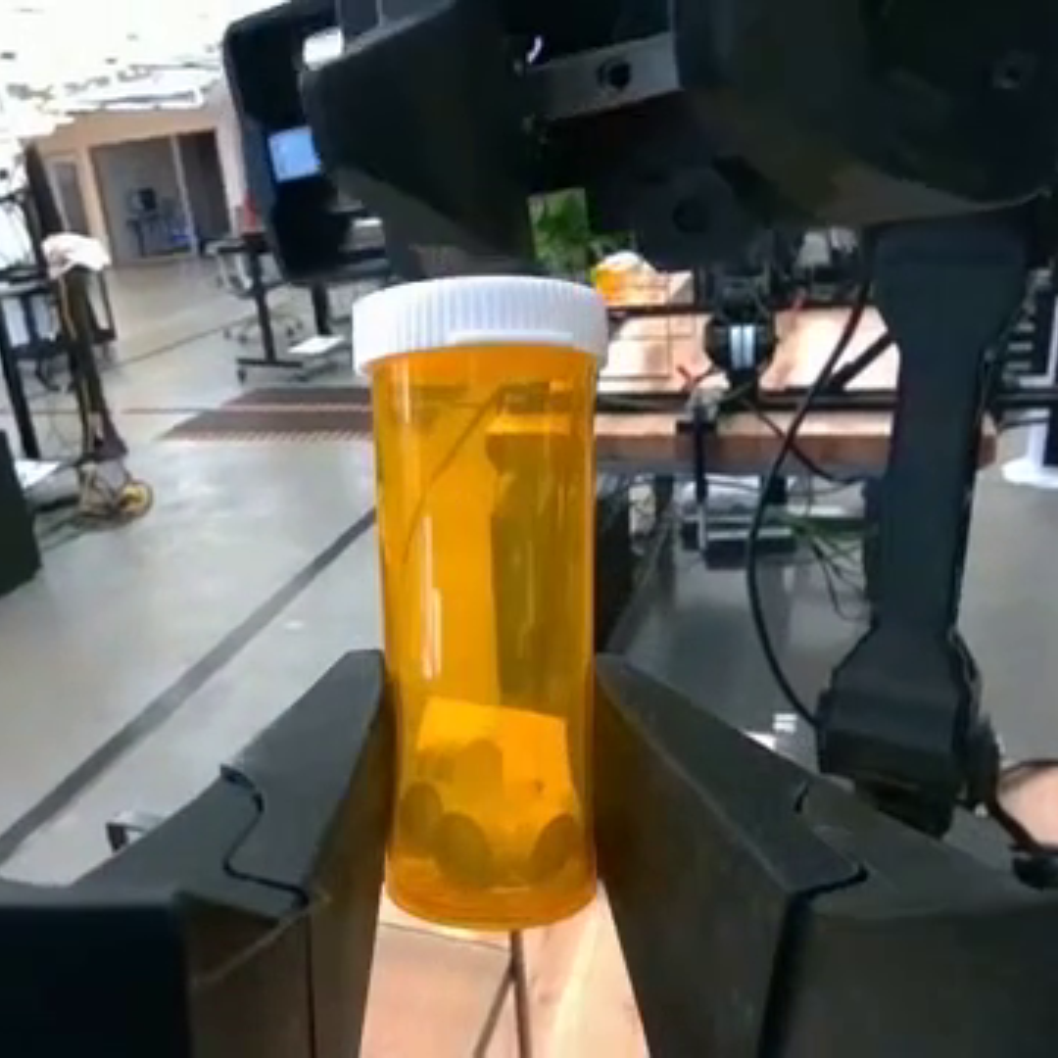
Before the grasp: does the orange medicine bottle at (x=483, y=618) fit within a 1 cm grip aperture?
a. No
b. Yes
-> a
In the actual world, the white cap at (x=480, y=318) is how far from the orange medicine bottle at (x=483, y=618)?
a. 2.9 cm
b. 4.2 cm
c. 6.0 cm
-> a
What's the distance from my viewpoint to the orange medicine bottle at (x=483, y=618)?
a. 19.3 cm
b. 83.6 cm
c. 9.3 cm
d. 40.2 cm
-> c
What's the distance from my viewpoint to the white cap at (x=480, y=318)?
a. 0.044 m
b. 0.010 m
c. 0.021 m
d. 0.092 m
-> d
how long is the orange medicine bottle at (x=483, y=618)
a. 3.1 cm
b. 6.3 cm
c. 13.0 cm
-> b
